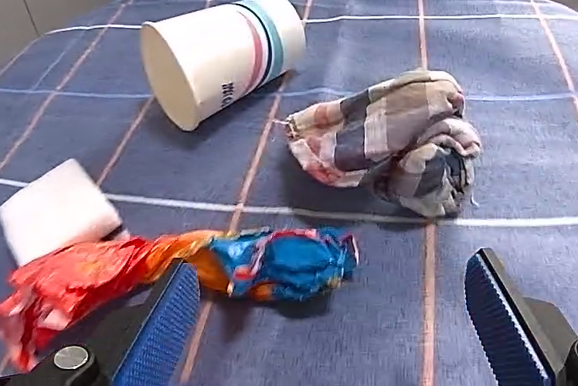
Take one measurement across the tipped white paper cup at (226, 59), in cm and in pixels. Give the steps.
True size: about 5.8 cm
Edges: (214, 6), (236, 102)
Apparent size = sqrt((236 - 214)^2 + (102 - 6)^2) = 98 px
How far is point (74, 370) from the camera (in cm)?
6.6
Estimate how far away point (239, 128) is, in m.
0.274
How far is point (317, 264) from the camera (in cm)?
16.8
